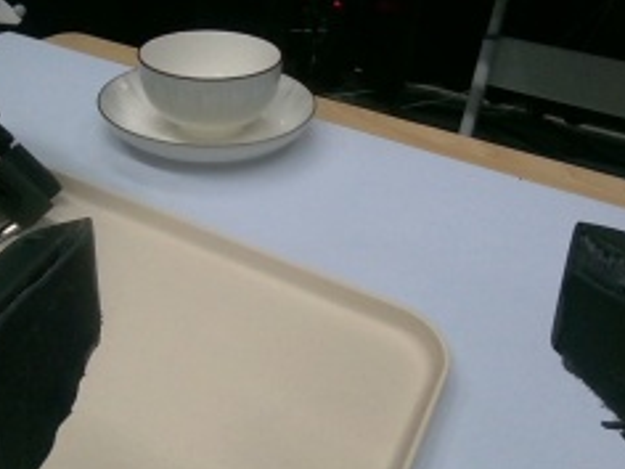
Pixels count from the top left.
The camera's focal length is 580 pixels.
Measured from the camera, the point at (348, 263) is 0.363 meters away.
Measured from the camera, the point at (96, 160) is 0.434 meters away.
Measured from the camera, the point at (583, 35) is 1.798 meters away.
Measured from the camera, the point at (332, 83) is 2.175 meters away.
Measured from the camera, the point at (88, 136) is 0.464 meters away.
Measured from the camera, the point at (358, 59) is 2.149 meters away.
